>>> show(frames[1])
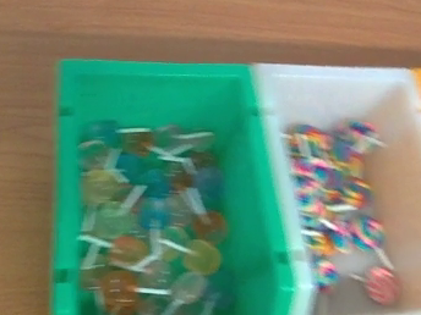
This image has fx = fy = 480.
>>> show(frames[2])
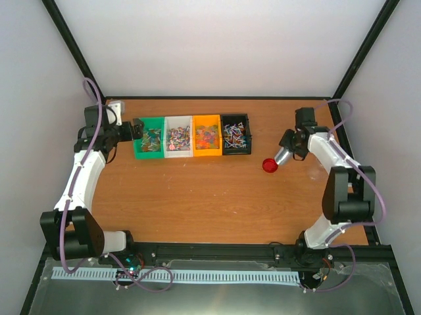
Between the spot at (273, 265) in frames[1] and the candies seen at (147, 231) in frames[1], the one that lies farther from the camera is the candies seen at (147, 231) in frames[1].
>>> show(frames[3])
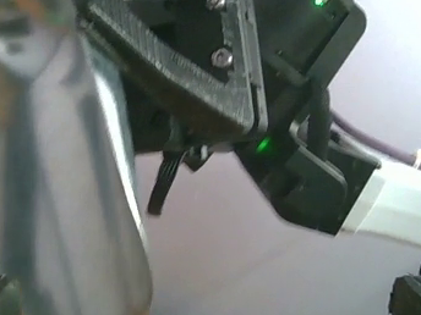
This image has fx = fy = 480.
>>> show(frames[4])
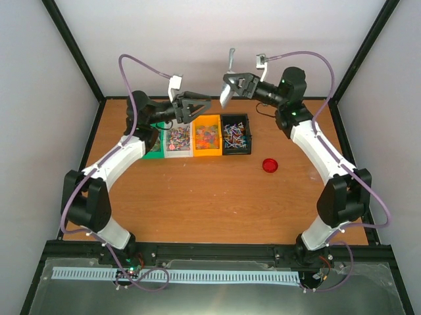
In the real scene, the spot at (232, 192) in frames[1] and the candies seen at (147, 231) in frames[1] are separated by 61 millimeters, point to point.
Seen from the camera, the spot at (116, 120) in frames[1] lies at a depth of 323 millimeters.
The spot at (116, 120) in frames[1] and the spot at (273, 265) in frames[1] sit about 143 millimeters from each other.
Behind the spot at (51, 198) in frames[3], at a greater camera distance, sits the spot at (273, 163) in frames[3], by 152 millimeters.
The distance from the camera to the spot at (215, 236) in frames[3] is 792 millimeters.
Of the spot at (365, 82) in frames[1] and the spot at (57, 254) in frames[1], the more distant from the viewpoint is the spot at (365, 82) in frames[1].
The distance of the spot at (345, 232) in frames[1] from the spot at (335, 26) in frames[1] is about 205 millimeters.
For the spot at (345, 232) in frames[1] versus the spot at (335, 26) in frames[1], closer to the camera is the spot at (345, 232) in frames[1].
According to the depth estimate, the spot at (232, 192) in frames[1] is 321 millimeters from the camera.
